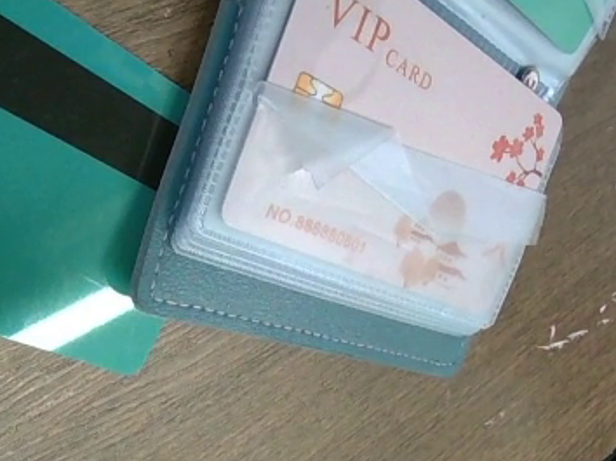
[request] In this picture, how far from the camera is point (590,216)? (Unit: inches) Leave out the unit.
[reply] 8.8
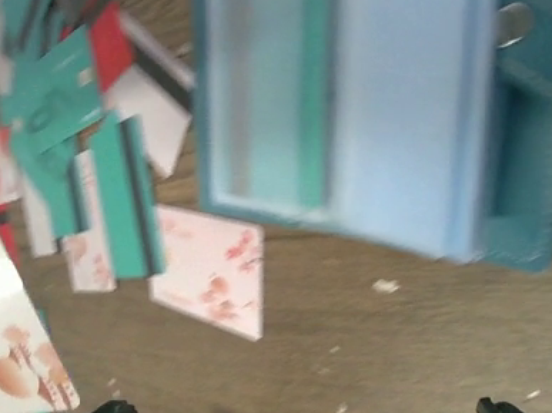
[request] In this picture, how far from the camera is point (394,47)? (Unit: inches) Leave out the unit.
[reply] 6.7
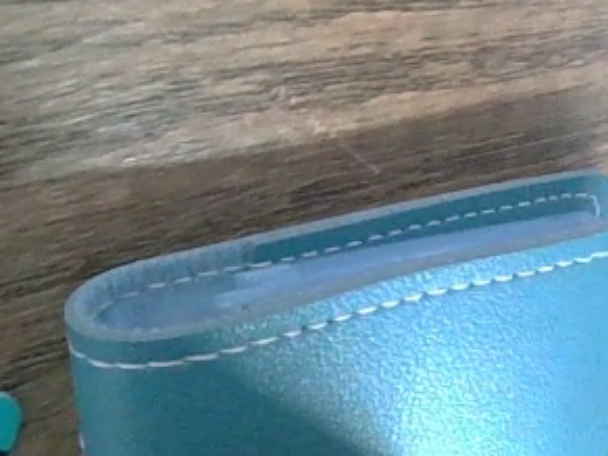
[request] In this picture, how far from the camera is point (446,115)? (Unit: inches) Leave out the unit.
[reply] 4.0
